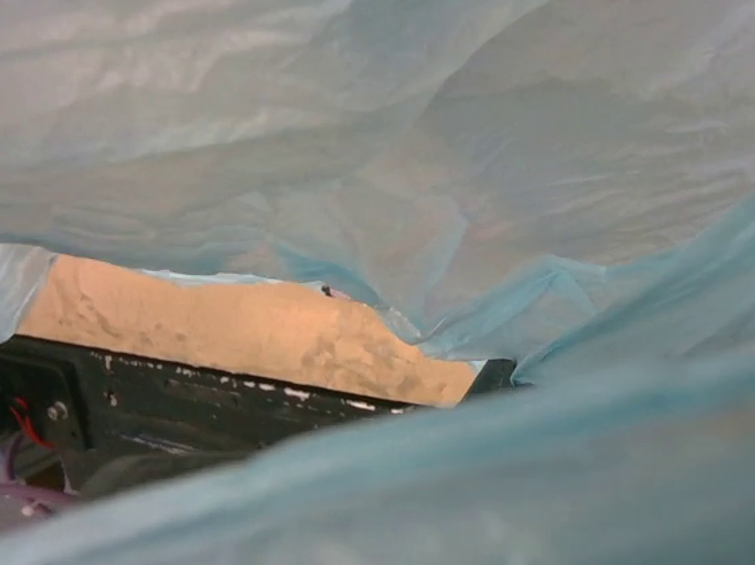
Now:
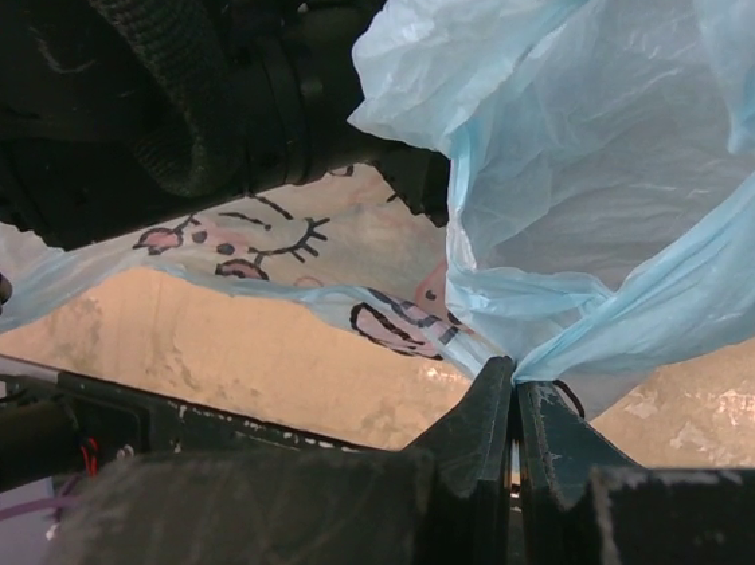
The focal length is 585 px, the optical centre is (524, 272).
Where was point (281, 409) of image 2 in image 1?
[213, 353]
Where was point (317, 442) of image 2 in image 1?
[257, 384]
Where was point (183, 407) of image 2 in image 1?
[108, 357]
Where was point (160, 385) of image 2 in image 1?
[78, 335]
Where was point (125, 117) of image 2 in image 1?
moved
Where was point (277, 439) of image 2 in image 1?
[214, 384]
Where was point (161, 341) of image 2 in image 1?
[68, 288]
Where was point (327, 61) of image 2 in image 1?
moved
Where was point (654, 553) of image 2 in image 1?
on the gripper
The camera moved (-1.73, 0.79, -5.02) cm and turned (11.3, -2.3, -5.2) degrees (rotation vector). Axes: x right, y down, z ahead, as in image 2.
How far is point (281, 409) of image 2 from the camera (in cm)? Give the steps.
Match in image 1: (213, 353)
Lens distortion: small
Without the rotation = (213, 353) rotated by (-11.3, 2.3, 5.2) degrees = (219, 443)
Parallax in x = 219 − 281 = -62 px
Pixels from centre = 219 − 524 = -305 px
Depth = (focal length × move right − pixels from centre × move ahead) ÷ parallax = (585 × (-1.73) − (-305) × (-5.02)) ÷ (-62) = (-1012.05 − 1531.1) ÷ (-62) = -2543.15 ÷ (-62) = 41.0 cm
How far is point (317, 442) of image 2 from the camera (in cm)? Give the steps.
Match in image 1: (257, 384)
Lens distortion: small
Without the rotation = (257, 384) rotated by (-11.3, 2.3, 5.2) degrees = (256, 481)
Parallax in x = 256 − 317 = -61 px
Pixels from centre = 256 − 524 = -268 px
Depth = (focal length × move right − pixels from centre × move ahead) ÷ parallax = (585 × (-1.73) − (-268) × (-5.02)) ÷ (-61) = (-1012.05 − 1345.36) ÷ (-61) = -2357.41 ÷ (-61) = 38.6 cm
